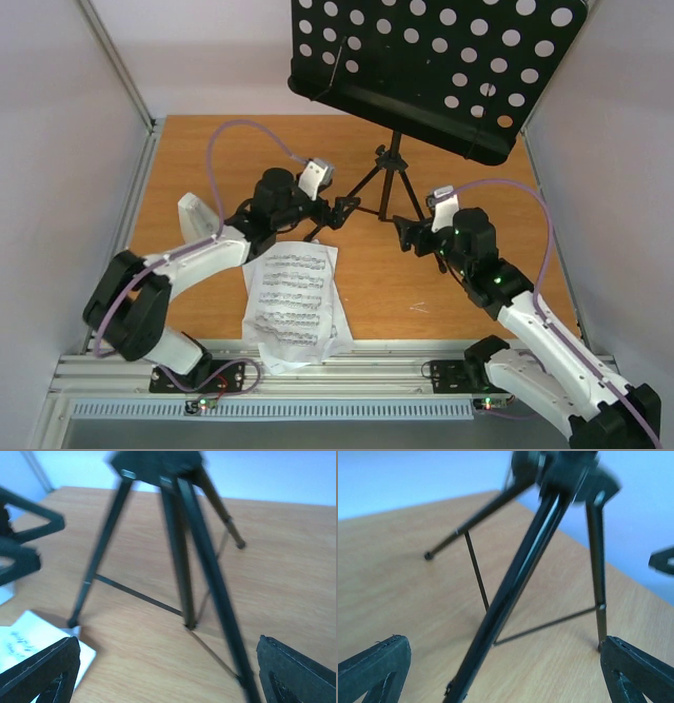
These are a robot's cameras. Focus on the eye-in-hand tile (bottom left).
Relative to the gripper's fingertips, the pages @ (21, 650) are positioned 22.7 centimeters left, 17.1 centimeters down and 16.1 centimeters forward.
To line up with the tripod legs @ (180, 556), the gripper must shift right.
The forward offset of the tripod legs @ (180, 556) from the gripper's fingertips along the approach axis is 11.6 centimeters.
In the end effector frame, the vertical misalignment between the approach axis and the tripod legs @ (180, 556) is 0.2 centimeters up.
